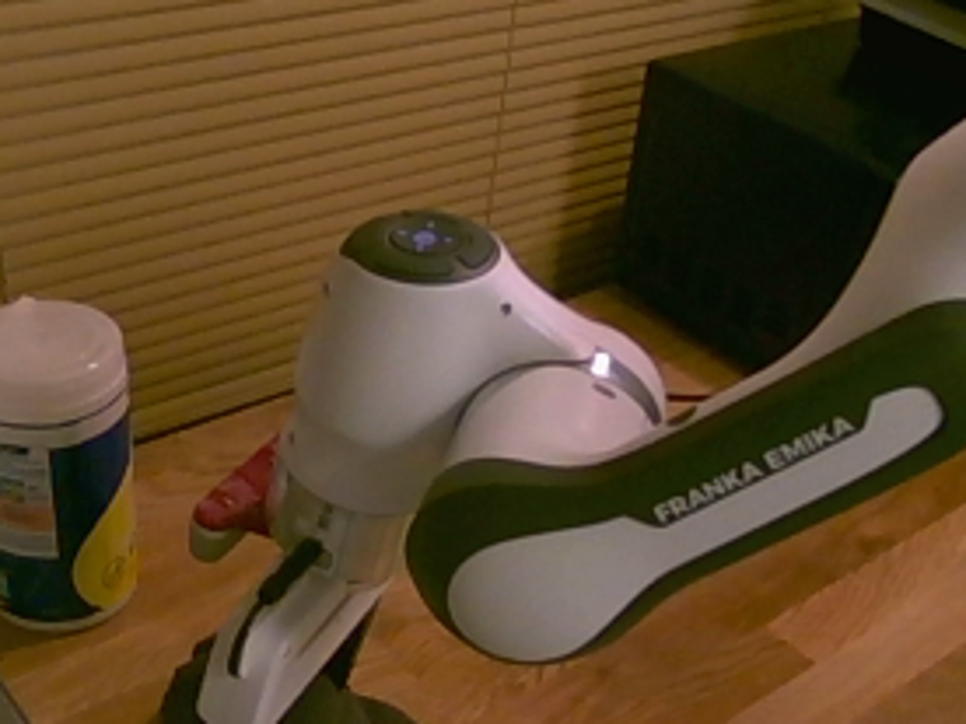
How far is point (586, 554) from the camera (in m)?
0.552
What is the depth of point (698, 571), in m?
0.556
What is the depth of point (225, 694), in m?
0.686
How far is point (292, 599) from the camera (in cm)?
68.0
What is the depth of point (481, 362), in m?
0.632
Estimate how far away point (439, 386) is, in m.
0.627
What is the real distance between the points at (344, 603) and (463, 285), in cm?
21.1
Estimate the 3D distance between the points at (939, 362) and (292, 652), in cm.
33.2
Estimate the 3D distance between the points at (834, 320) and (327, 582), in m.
0.290
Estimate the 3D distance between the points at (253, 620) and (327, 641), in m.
0.085
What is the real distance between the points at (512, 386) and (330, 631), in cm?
18.4
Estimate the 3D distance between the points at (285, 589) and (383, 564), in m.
0.056
